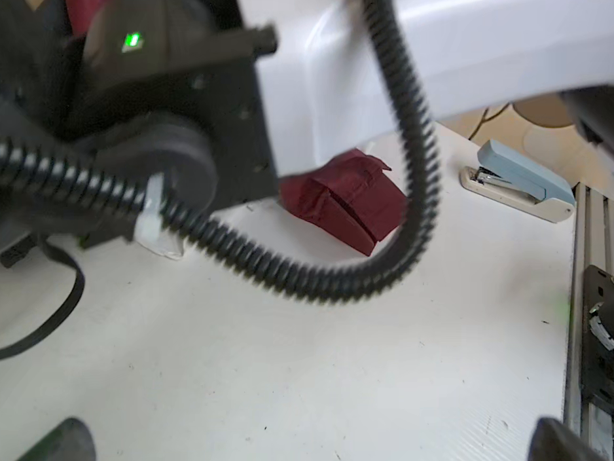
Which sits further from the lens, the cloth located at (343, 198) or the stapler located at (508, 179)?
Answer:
the stapler
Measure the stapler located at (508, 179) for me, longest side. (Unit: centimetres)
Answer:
about 14.5 cm
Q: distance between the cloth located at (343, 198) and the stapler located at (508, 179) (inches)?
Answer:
about 10.8 in
